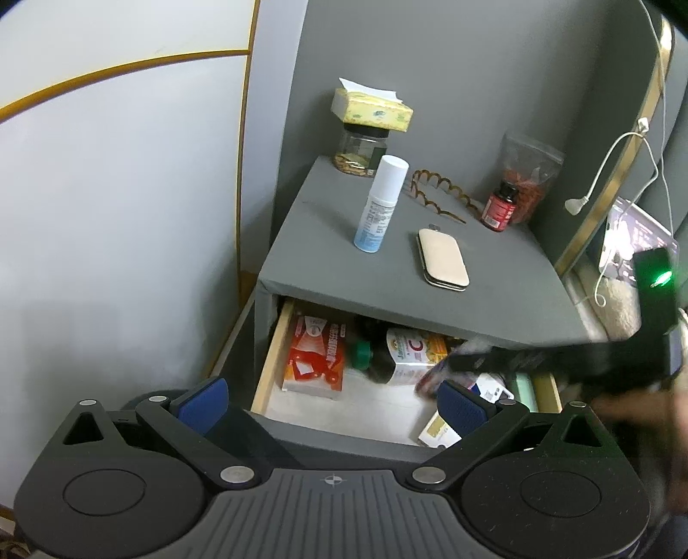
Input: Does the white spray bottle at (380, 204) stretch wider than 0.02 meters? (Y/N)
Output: Y.
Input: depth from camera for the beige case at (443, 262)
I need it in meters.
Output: The beige case at (443, 262) sits about 0.422 meters away.
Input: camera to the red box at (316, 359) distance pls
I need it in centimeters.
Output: 42.3 centimeters from the camera.
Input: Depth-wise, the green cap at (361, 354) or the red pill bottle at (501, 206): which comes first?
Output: Looks like the green cap.
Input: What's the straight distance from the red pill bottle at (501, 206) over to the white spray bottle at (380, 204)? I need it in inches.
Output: About 11.5 inches, straight-line.
